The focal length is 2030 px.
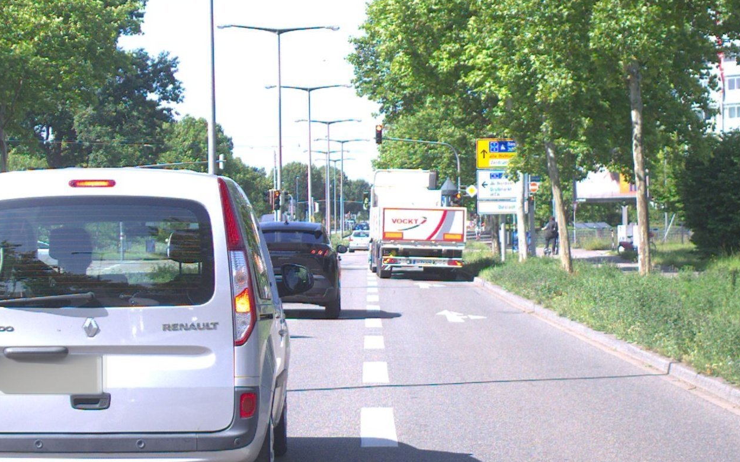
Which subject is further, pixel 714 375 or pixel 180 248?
pixel 714 375

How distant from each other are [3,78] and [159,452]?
199 feet

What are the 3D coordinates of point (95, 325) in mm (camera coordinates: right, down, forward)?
(-1264, 433, 9318)

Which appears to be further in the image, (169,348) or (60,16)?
(60,16)

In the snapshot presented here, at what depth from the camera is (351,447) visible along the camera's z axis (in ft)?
45.3

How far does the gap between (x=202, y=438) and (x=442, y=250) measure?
5303cm

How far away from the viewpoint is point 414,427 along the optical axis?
15.2 metres

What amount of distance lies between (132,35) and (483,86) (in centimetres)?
1508

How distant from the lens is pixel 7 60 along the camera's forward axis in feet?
220

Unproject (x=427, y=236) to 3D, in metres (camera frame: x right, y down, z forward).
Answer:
(1.71, 0.18, 60.50)

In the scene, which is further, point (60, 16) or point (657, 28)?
point (60, 16)

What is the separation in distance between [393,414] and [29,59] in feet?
173

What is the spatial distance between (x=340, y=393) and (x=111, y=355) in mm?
9192

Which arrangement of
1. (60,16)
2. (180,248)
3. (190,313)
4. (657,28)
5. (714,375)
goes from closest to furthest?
(190,313) < (180,248) < (714,375) < (657,28) < (60,16)

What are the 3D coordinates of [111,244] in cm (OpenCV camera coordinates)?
(-119, 6, 927)

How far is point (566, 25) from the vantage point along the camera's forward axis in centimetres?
4037

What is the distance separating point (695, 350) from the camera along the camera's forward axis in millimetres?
21286

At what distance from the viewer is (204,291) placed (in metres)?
9.43

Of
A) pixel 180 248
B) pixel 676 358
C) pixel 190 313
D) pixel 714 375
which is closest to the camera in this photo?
pixel 190 313

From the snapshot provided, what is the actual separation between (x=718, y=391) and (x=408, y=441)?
537cm

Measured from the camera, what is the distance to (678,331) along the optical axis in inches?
920

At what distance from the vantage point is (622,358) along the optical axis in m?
23.6

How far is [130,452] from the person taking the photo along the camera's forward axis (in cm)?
929
